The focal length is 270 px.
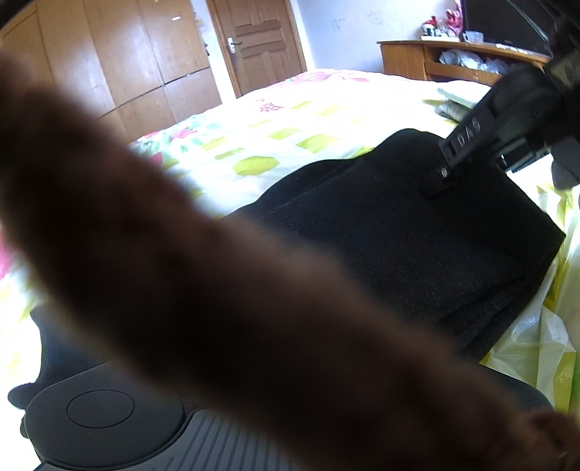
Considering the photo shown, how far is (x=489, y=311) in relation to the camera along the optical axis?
0.388 ft

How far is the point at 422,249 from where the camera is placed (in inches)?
5.82

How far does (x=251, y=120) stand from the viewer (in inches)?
24.49

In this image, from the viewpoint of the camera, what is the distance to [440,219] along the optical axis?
159 millimetres

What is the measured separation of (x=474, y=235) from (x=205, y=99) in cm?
245.2

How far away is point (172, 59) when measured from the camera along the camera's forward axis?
5.457ft

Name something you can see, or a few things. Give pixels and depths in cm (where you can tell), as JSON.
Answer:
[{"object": "black pants", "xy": [398, 246], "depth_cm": 15.3}, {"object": "wooden desk", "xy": [453, 62], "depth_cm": 97.1}, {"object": "door", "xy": [253, 40], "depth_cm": 230.2}, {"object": "blurred brown furry sleeve", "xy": [181, 271]}, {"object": "checked bedspread", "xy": [290, 120], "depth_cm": 54.0}, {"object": "yellow-green plastic bag", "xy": [543, 344]}]

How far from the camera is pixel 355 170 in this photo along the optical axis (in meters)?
0.20

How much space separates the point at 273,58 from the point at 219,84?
716 mm

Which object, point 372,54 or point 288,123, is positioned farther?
point 372,54

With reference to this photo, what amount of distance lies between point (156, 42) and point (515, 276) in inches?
99.13

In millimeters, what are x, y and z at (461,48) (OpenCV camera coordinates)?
(862, -1034, 878)

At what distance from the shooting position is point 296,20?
92.15 inches

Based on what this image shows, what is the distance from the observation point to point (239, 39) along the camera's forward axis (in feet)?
7.32

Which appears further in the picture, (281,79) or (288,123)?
(281,79)

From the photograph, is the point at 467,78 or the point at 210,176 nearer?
the point at 210,176

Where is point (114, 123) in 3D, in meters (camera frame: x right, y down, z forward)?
(-1.464, -1.052, 1.702)

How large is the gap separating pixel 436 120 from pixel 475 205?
0.36 m
